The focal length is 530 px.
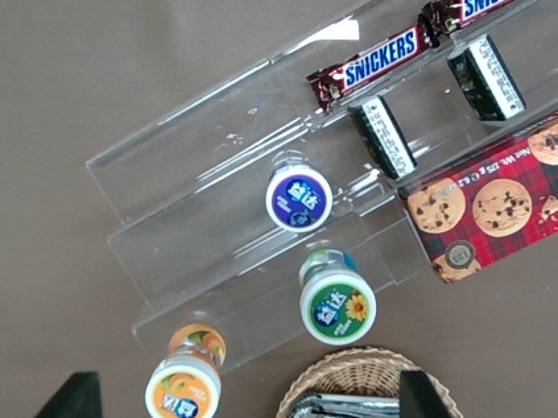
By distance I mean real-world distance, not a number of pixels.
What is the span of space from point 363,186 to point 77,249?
327 mm

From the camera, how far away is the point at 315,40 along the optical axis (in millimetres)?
547

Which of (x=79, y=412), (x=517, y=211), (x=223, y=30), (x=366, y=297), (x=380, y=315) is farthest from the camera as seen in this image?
(x=380, y=315)

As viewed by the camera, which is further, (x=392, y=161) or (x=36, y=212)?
(x=36, y=212)

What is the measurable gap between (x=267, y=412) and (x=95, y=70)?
0.436m

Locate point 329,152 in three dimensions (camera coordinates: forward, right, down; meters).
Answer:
(0.575, 0.055, -0.063)

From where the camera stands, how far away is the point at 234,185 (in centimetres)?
57.4

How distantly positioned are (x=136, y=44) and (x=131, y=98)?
0.057 metres

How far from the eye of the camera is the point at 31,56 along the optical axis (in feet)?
1.819

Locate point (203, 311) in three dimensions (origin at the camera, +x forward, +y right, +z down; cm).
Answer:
(54.7, -7.8, 10.7)

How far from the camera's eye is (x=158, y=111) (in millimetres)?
564

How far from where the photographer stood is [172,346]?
1.439 feet

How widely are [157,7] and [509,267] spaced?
18.93 inches

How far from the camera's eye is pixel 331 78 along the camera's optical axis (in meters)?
0.454

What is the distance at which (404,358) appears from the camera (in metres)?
0.607

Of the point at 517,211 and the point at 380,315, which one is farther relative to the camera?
the point at 380,315

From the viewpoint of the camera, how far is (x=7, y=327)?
615 millimetres

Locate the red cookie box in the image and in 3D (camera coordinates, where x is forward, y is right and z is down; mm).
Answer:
(552, 176), at (403, 211, -26)
